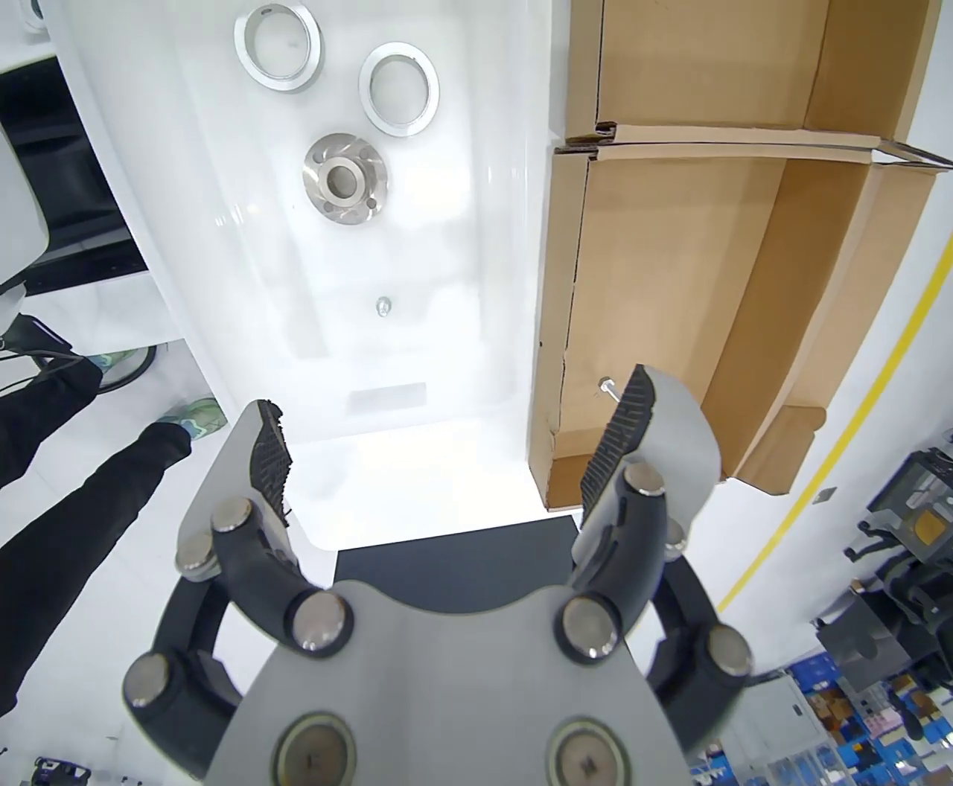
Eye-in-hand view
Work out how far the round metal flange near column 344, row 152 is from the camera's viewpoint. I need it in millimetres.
227 millimetres
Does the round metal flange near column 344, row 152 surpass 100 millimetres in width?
no
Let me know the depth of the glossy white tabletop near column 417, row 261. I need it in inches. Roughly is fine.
11 inches
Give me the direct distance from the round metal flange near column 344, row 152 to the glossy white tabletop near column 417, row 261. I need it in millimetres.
87 millimetres
